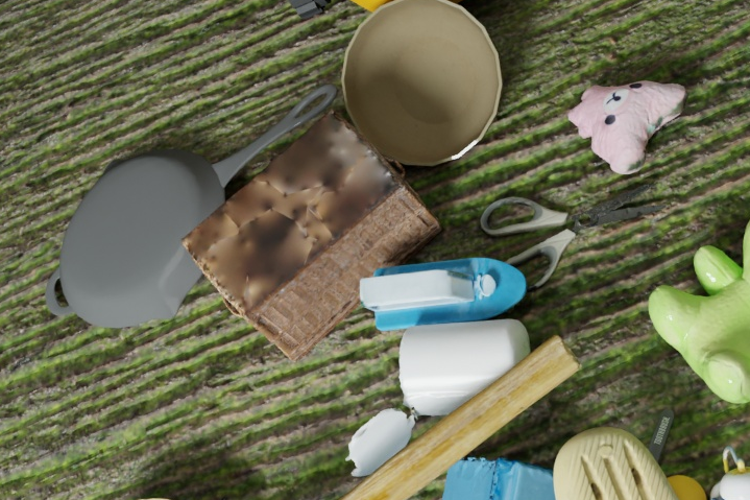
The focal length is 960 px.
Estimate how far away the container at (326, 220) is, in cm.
85.0
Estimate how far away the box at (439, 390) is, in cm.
78.6
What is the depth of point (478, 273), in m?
0.79
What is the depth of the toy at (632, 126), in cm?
85.7
